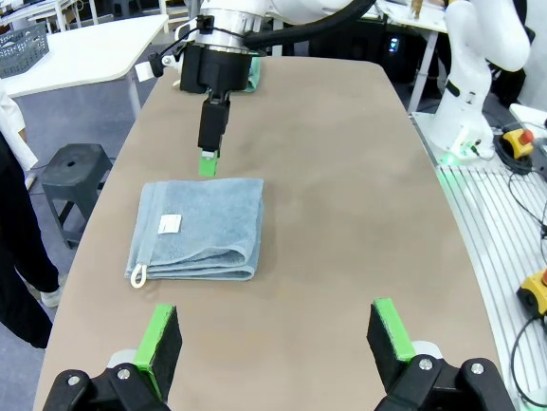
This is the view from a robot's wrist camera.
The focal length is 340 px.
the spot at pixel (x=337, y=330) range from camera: 396 millimeters.
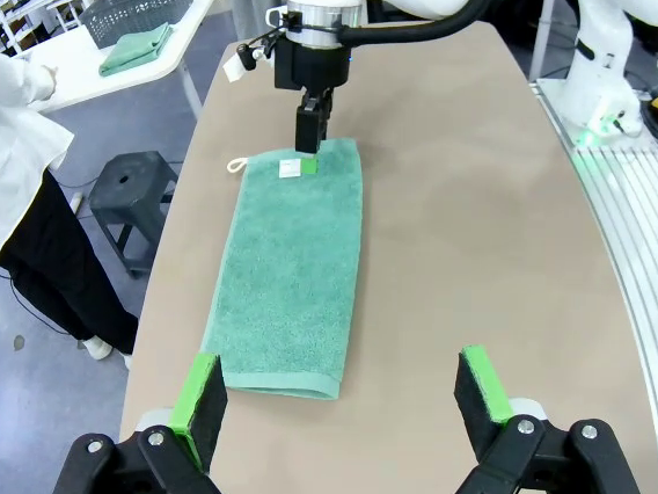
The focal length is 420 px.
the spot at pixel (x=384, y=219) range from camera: 529 millimeters.
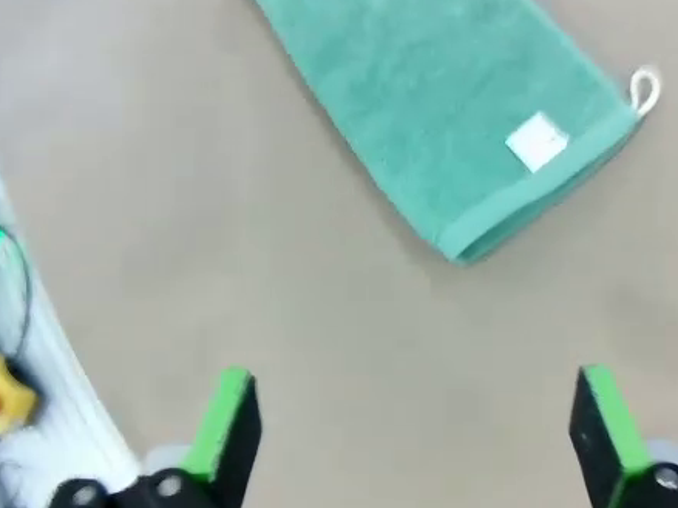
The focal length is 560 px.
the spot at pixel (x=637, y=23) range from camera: 343 millimeters.
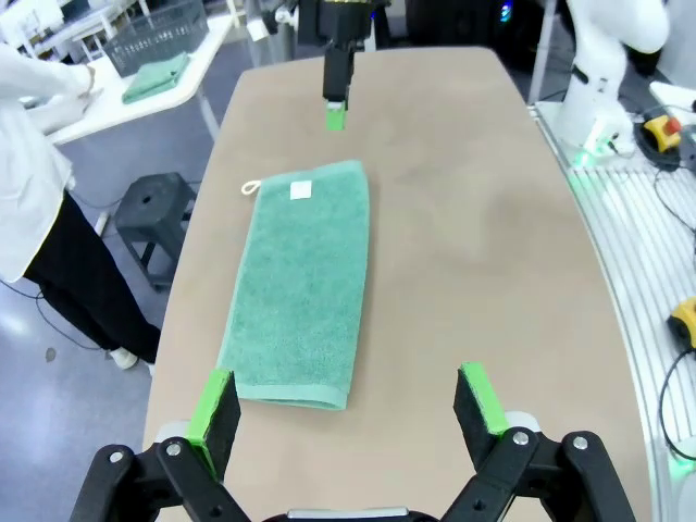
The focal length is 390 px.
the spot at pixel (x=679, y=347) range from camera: 501 millimeters.
